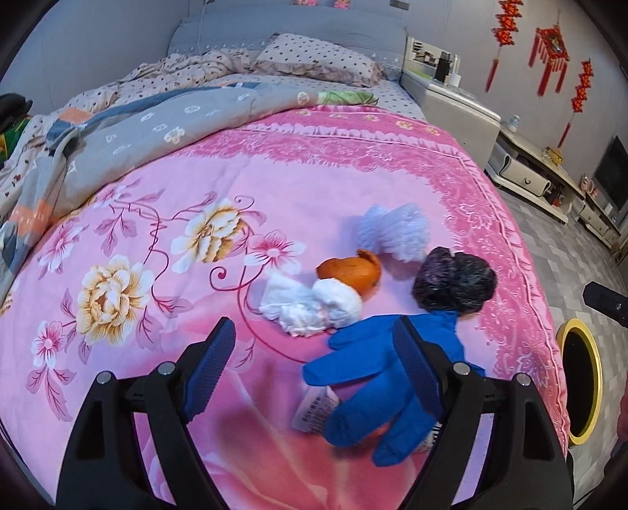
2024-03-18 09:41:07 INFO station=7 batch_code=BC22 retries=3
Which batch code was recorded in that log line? The recorded batch code is BC22.
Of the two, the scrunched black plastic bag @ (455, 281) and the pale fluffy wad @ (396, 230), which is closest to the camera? The scrunched black plastic bag.
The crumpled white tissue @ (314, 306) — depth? 18.6 cm.
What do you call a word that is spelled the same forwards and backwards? A word that reads the same in both directions is called a palindrome.
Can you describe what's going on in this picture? A black two-fingered gripper is reaching over a bed with a pink floral sheet, where a blue glove and several crumpled items are lying. Pillows and a quilt are at the far end, and red decorations hang on the wall beyond some pale cabinets.
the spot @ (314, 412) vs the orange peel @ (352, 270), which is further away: The orange peel.
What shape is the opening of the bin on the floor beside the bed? Its opening is round, looking like an oval from this angle.
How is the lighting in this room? Soft and fairly even
